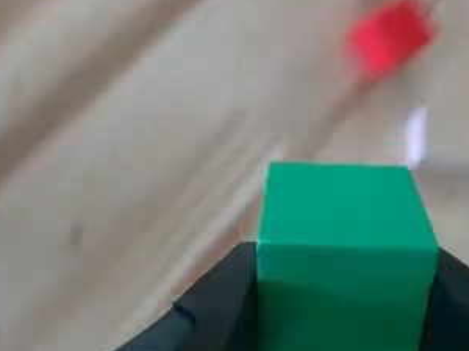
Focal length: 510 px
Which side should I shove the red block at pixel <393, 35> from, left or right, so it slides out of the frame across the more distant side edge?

right

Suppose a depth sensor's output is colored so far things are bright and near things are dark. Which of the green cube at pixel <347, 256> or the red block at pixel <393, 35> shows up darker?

the green cube

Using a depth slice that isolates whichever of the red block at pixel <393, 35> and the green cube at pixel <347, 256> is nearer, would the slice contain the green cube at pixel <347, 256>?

yes

